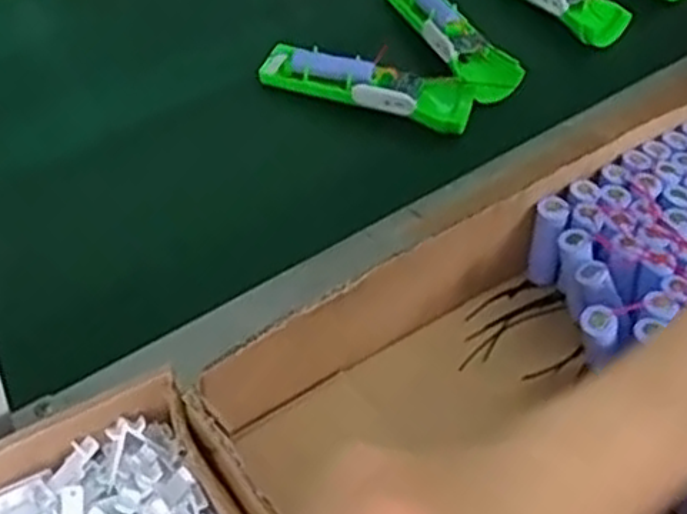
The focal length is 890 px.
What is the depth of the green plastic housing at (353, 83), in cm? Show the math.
Edge pixels: (267, 58), (471, 112)
True size ≈ 16.4 cm
Apparent size = √((471 − 267)² + (112 − 58)²) = 211 px
Depth = focal length × true size / apparent size = 890 × 16.4 / 211 = 69.2 cm
